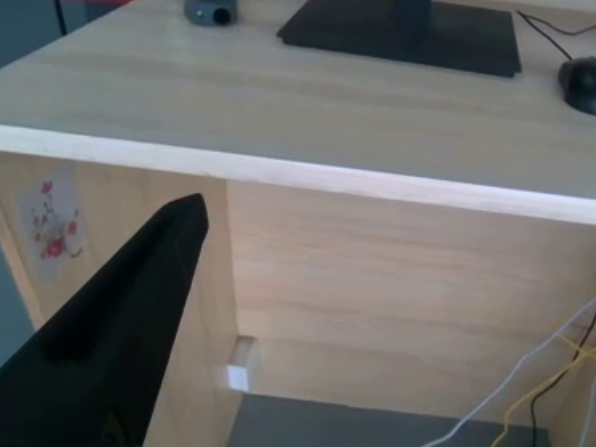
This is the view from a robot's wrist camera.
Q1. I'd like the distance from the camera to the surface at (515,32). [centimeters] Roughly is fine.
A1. 58 centimeters from the camera.

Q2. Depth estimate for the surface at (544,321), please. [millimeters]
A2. It's 946 millimeters away.

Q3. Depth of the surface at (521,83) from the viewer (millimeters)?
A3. 448 millimeters.

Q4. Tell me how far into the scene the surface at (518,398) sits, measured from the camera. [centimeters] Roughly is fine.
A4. Looks like 106 centimeters.

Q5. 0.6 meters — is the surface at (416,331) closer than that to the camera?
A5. nope

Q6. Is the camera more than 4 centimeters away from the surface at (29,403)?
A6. yep

